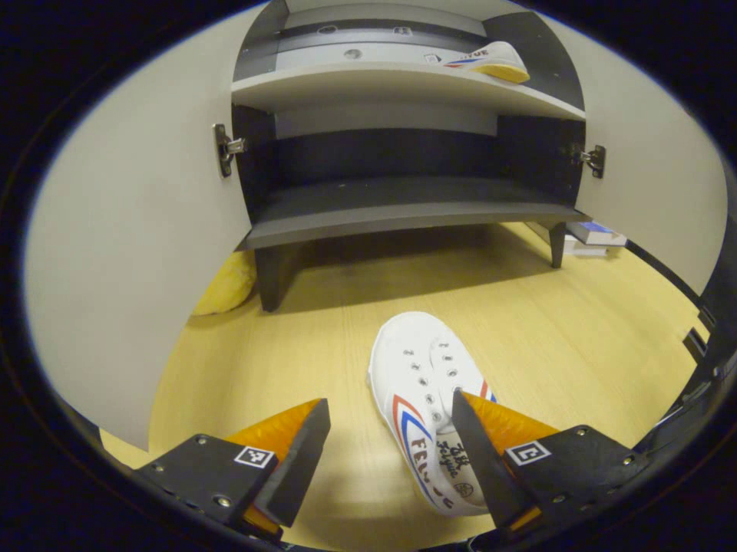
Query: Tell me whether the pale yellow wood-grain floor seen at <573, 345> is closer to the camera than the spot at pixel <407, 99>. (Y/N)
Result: Y
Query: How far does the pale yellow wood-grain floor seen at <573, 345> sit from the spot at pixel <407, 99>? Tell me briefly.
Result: 62.3 cm
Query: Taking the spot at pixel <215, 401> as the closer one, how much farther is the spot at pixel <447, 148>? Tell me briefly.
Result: About 33.1 cm.
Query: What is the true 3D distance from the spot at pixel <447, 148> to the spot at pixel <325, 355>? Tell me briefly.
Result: Roughly 60.8 cm.
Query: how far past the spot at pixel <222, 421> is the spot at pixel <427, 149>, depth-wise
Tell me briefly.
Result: 35.1 cm farther.
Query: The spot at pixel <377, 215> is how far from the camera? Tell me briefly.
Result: Around 27.9 cm.
